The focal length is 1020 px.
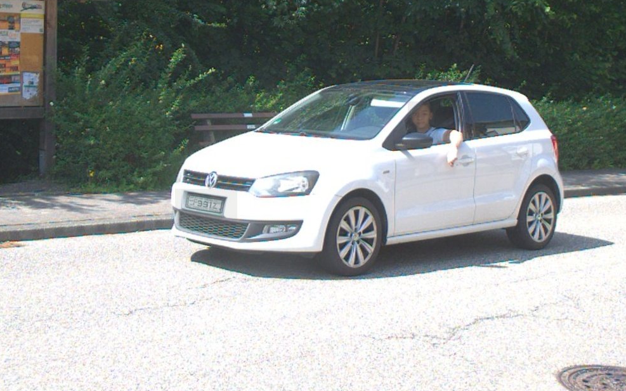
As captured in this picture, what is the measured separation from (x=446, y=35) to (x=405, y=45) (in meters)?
0.95

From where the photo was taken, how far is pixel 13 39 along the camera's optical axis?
1144 centimetres

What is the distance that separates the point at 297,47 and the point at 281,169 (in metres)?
10.1

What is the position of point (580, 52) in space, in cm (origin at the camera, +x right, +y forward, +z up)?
(527, 2032, 270)

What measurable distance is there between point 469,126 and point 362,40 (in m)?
11.6

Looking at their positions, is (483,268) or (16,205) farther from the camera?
(16,205)

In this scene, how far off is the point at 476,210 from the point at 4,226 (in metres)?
4.03

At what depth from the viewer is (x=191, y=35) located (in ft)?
55.3

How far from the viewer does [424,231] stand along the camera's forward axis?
8.24 metres

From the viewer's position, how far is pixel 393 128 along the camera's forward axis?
10.1m

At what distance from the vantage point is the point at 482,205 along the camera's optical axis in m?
8.72

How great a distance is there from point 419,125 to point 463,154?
0.44 metres

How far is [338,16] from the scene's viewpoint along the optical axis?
1749 cm

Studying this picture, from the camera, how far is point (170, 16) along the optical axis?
14614mm

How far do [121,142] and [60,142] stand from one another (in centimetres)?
92

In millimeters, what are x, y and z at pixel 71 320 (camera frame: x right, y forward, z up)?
(-1393, 5935, -688)

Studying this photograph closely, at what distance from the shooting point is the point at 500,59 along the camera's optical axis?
64.8 feet

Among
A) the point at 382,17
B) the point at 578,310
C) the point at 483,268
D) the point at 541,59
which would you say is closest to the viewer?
the point at 578,310

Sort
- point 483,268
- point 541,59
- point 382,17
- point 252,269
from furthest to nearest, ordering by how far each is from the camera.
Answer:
point 541,59
point 382,17
point 483,268
point 252,269

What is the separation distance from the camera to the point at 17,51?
11.5 meters

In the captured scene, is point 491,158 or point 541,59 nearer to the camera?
point 491,158

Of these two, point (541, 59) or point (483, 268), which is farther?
point (541, 59)

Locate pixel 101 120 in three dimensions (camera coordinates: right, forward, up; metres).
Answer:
(-2.36, 11.31, 0.79)
